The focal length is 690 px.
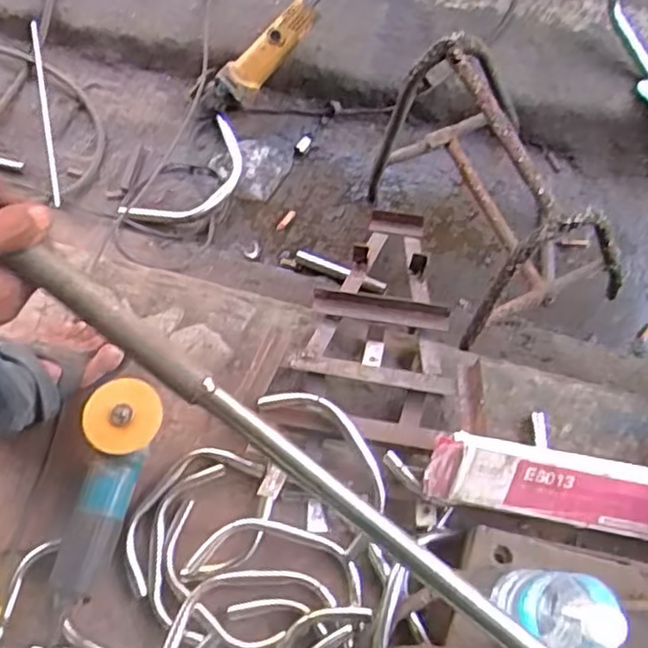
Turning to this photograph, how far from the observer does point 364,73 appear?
4.129 ft

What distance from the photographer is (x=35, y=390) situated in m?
0.891

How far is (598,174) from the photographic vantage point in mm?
1252

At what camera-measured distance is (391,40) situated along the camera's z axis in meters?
1.297

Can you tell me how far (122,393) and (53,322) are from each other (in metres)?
0.203

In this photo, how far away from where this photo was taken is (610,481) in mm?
820

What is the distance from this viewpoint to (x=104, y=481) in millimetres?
867

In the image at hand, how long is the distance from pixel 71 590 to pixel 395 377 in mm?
485

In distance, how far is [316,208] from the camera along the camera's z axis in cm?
123.7

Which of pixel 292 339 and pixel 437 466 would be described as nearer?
pixel 437 466

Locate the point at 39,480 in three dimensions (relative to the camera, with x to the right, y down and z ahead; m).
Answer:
(-0.385, 0.212, 0.933)

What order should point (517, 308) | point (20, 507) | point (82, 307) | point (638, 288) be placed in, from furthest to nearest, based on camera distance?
point (638, 288)
point (517, 308)
point (20, 507)
point (82, 307)

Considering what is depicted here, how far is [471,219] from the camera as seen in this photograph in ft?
4.016

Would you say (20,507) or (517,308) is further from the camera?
(517,308)

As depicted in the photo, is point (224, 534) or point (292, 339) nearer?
point (224, 534)

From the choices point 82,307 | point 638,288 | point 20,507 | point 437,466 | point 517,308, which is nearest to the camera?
point 82,307

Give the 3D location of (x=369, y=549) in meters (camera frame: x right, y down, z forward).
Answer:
(0.056, 0.280, 0.856)

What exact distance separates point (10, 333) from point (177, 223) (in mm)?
348

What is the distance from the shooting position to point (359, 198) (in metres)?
1.230

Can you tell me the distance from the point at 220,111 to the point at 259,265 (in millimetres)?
310

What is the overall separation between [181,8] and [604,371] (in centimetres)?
103.7

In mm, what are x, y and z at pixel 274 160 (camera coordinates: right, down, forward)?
(-91, -301, 1268)

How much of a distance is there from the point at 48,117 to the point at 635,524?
3.810 feet
